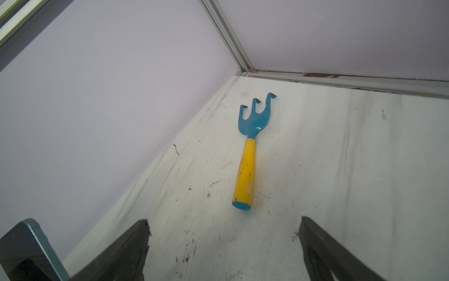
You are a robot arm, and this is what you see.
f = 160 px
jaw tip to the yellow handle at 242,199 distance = 11.1 centimeters
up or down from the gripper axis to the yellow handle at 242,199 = down
